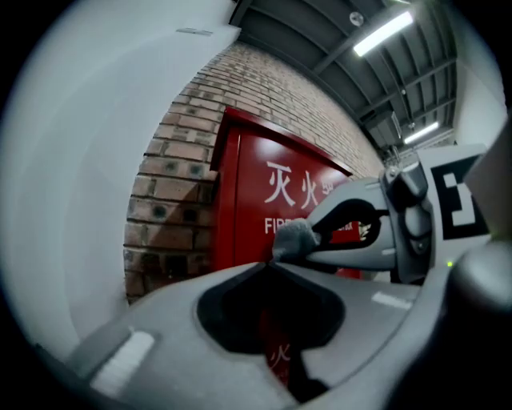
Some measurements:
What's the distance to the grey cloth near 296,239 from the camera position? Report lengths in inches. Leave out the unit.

4.3

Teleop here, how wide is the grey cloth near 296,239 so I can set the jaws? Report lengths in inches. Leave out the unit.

1.8

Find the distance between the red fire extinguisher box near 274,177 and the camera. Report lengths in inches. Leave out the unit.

6.2

